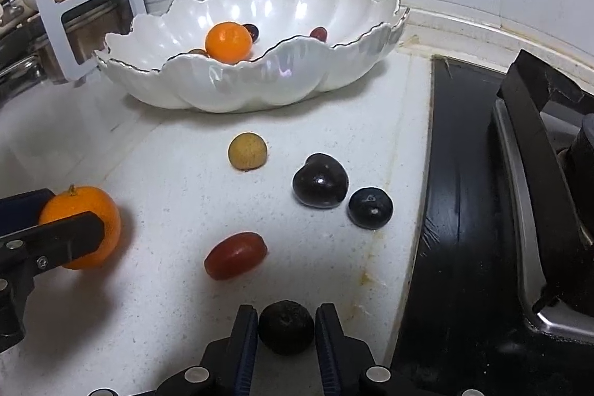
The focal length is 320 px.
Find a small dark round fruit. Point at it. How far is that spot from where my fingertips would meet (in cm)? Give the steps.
Where the fingertips would meet: at (288, 315), depth ~ 12.9 cm
Small dark round fruit: at (285, 323), depth ~ 11.9 cm
Forward = object depth - fingertip depth = 11.9 - 12.9 = -1.0 cm
Right of the fingertips ~ -0.1 cm
Down from the fingertips ~ 0.0 cm
Total distance = sqrt(forward**2 + right**2 + down**2) = sqrt((-1.0)**2 + (-0.1)**2 + 0.0**2) = 1.0 cm
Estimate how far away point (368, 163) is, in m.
0.190
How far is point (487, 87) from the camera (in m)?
0.245
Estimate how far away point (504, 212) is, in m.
0.151
